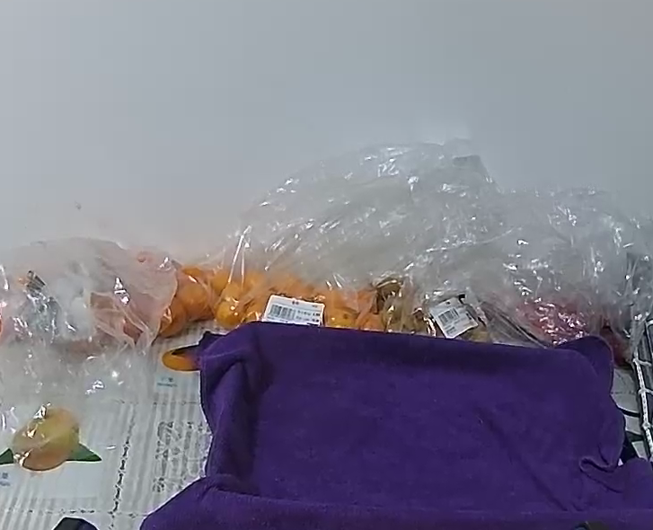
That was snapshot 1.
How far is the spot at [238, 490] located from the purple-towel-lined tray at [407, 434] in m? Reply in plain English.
Going straight from the spot at [238, 490] to the purple-towel-lined tray at [407, 434] covers 0.156 meters.
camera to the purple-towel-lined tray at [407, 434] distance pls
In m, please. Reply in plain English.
The camera sees the purple-towel-lined tray at [407, 434] at a depth of 0.424 meters.
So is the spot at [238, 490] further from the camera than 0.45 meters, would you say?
No
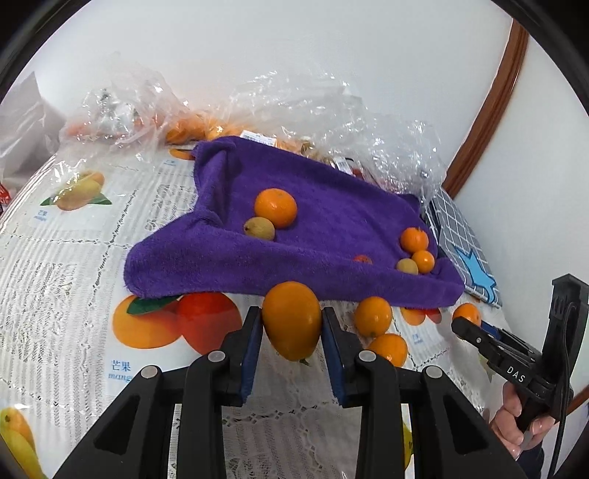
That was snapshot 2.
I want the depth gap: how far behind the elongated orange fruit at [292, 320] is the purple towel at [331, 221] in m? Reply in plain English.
The front-to-back separation from the elongated orange fruit at [292, 320] back to the purple towel at [331, 221] is 0.166 meters.
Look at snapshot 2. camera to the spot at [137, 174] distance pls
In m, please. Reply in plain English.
The picture puts the spot at [137, 174] at a depth of 0.198 meters.
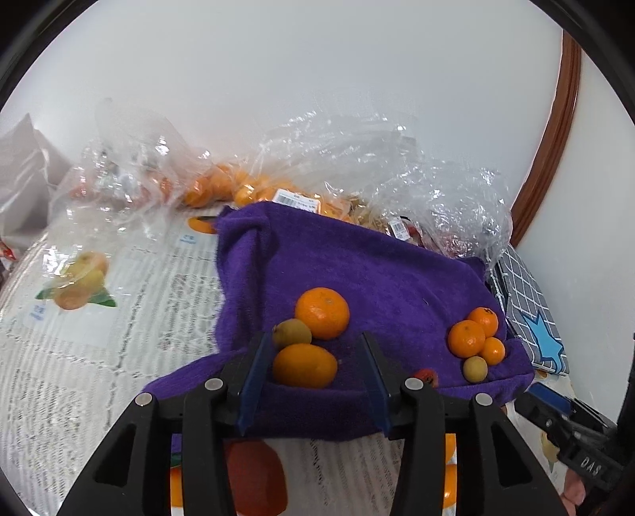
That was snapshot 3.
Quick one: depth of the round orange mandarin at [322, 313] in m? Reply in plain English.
From where the picture was taken, the round orange mandarin at [322, 313] is about 0.170 meters away.
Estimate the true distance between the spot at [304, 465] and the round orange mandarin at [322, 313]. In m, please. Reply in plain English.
Straight-line distance, the spot at [304, 465] to the round orange mandarin at [322, 313]: 0.103 meters.
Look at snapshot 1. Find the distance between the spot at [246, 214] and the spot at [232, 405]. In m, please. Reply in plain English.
Straight-line distance, the spot at [246, 214] to the spot at [232, 405]: 0.232 meters.
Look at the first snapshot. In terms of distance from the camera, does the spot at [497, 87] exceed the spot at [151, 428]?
Yes
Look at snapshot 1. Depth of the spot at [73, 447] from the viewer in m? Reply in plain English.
The range from the camera to the spot at [73, 447] is 0.377 meters.
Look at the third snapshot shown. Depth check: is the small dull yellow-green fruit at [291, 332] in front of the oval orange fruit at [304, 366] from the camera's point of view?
No
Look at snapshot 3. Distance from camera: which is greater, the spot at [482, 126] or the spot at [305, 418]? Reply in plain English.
Of the spot at [482, 126] and the spot at [305, 418], the more distant from the viewpoint is the spot at [482, 126].
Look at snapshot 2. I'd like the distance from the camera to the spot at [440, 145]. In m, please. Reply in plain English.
The spot at [440, 145] has a depth from the camera of 0.522 meters.
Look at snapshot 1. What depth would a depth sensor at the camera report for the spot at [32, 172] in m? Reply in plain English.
The estimated depth of the spot at [32, 172] from the camera is 0.552 meters.
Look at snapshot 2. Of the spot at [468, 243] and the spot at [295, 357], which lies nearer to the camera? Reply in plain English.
Of the spot at [295, 357] and the spot at [468, 243], the one nearer the lens is the spot at [295, 357].
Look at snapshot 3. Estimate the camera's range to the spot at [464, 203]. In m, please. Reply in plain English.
Along the camera's viewing axis, the spot at [464, 203] is 0.336 meters out.
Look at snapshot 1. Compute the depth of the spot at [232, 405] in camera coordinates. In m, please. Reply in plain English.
In camera coordinates, the spot at [232, 405] has a depth of 0.398 meters.
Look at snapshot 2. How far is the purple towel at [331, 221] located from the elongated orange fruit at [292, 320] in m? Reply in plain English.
Measured point to point, the purple towel at [331, 221] and the elongated orange fruit at [292, 320] are 0.187 meters apart.
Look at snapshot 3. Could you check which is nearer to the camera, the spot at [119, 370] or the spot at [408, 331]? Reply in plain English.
Of the spot at [119, 370] and the spot at [408, 331], the lower depth value goes to the spot at [119, 370].
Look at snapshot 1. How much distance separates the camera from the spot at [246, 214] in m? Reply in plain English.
From where the picture was taken, the spot at [246, 214] is about 0.568 meters away.
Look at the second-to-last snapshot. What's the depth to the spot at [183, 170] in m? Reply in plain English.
The estimated depth of the spot at [183, 170] from the camera is 0.235 meters.
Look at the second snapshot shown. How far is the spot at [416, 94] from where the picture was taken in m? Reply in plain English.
Relative to the camera, the spot at [416, 94] sits at a depth of 0.397 meters.
